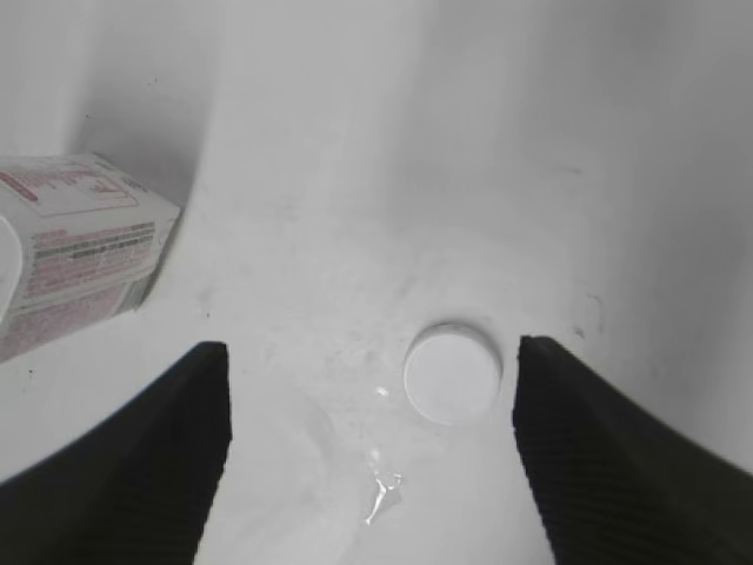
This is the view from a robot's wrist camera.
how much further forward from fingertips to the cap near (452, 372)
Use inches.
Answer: Looks like 3.7 inches.
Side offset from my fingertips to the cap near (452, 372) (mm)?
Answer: That's 34 millimetres to the right.
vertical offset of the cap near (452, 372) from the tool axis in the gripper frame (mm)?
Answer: Move the gripper 66 millimetres down.
